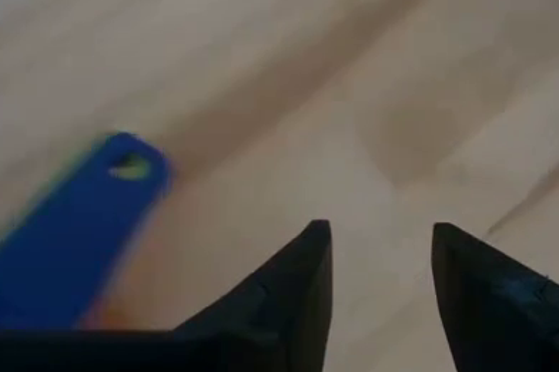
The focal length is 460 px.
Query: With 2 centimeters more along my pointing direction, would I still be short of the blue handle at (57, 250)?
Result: Yes
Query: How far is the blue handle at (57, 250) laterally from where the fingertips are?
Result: Left by 0.104 meters
